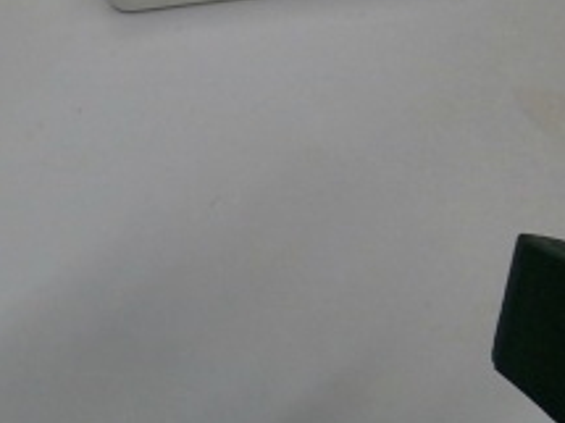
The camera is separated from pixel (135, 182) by 21 centimeters.
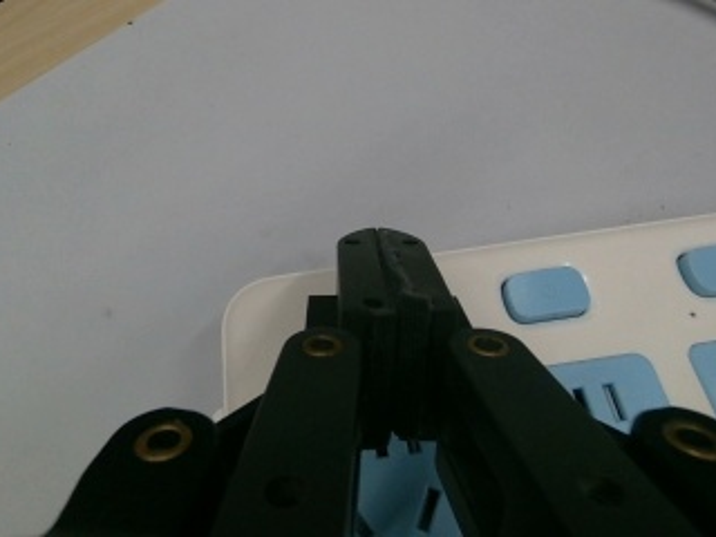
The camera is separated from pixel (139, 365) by 14 centimeters.
